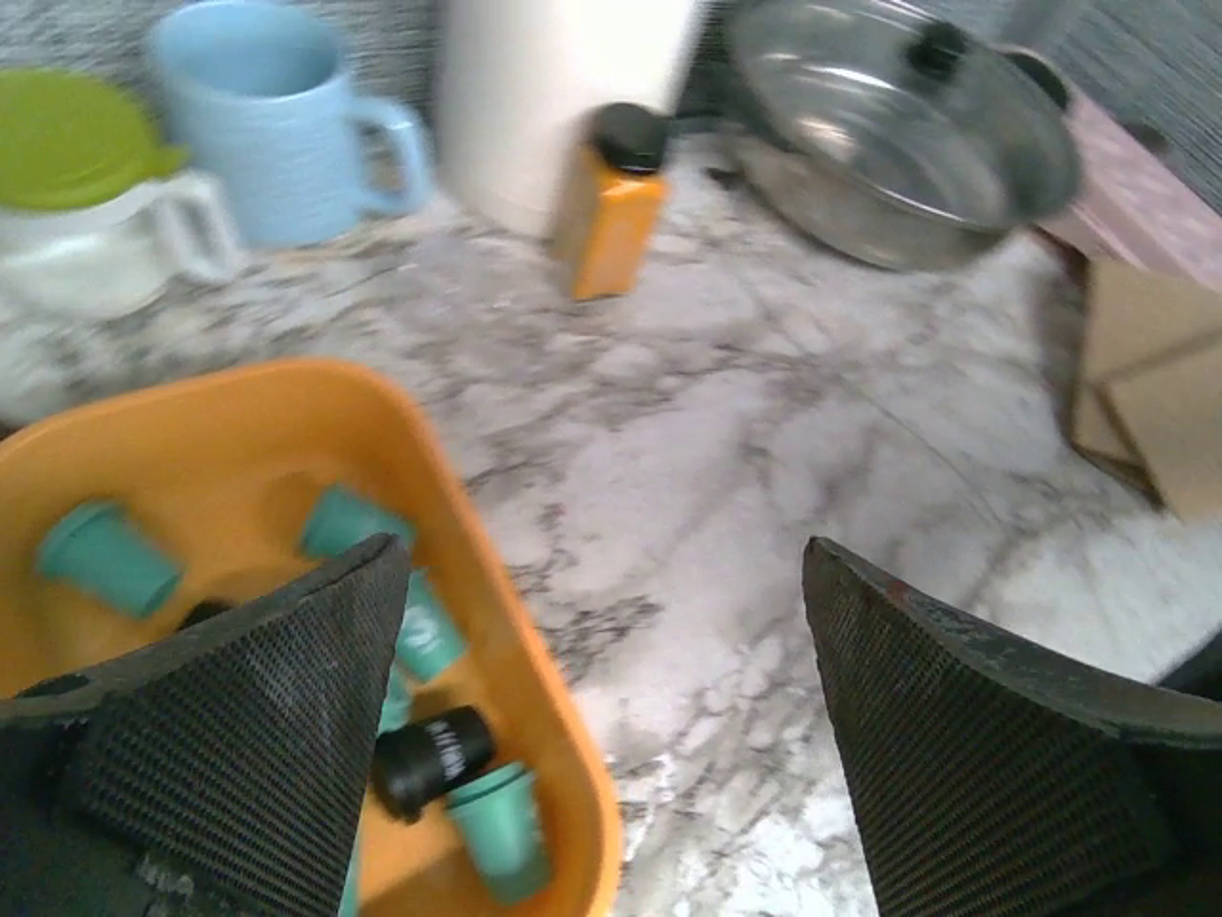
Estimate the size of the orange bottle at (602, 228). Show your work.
True size ≈ 10.9 cm
Edges: (579, 298), (643, 108)
Size in the image = √((643 - 579)² + (298 - 108)²) = 200 px
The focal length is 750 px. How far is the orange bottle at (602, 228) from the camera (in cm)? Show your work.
Distance from the camera = focal length × true size / size in the image = 750 × 10.9 / 200 = 40.9 cm
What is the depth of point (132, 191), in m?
0.32
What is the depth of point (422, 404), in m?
0.38
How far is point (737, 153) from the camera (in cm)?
55.0
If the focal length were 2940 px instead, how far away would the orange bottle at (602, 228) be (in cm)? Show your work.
Distance from the camera = focal length × true size / size in the image = 2940 × 10.9 / 200 = 160.2 cm
